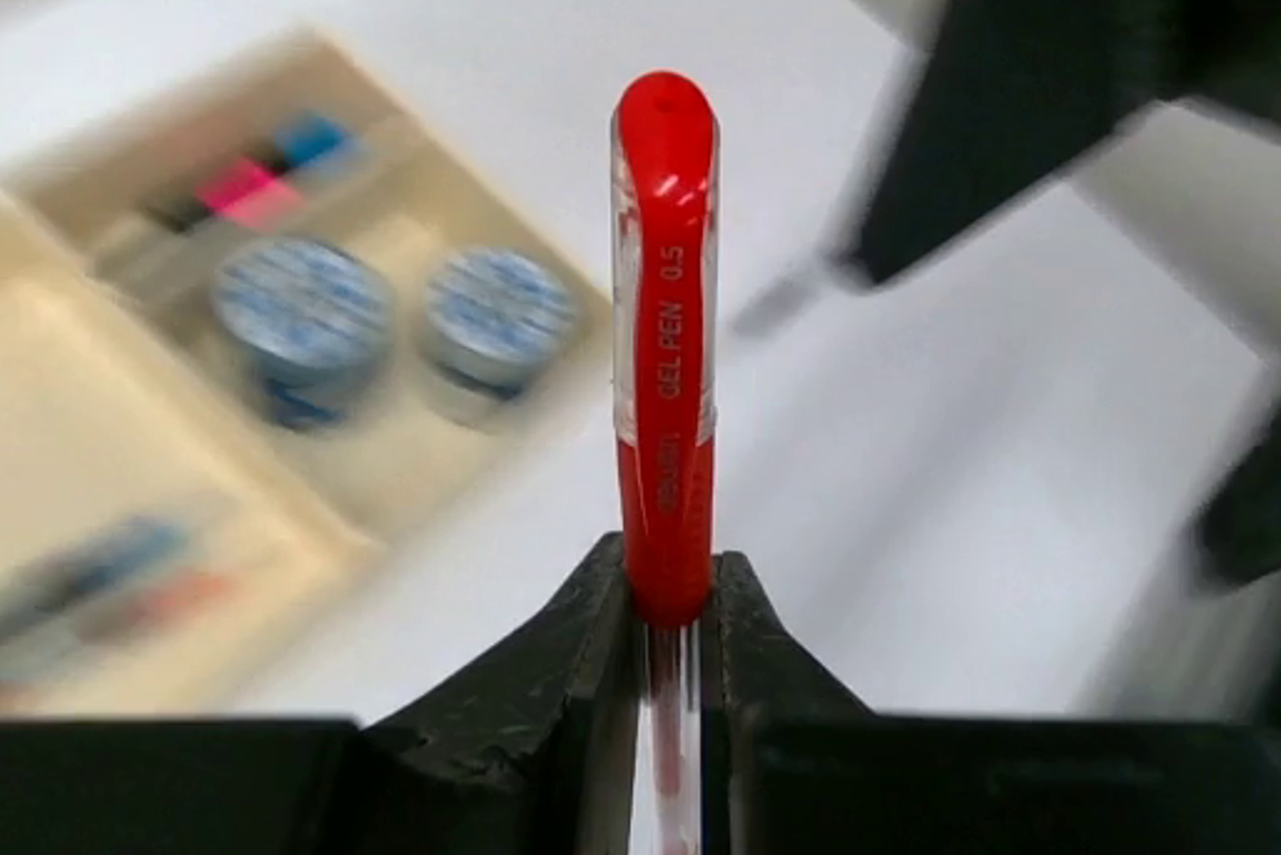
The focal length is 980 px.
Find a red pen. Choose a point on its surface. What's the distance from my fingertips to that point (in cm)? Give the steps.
Where the fingertips would meet: pixel (672, 564), depth ≈ 14.9 cm
Red pen: pixel (666, 128), depth ≈ 8.0 cm
Ahead = object depth - fingertip depth = 8.0 - 14.9 = -6.9 cm
Right of the fingertips ≈ 0.2 cm
Down from the fingertips ≈ -4.3 cm
Straight-line distance = √(ahead² + right² + down²) = √((-6.9)² + 0.2² + (-4.3)²) = 8.1 cm
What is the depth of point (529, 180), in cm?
57.2
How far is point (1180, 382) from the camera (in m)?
0.661
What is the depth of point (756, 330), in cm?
57.6
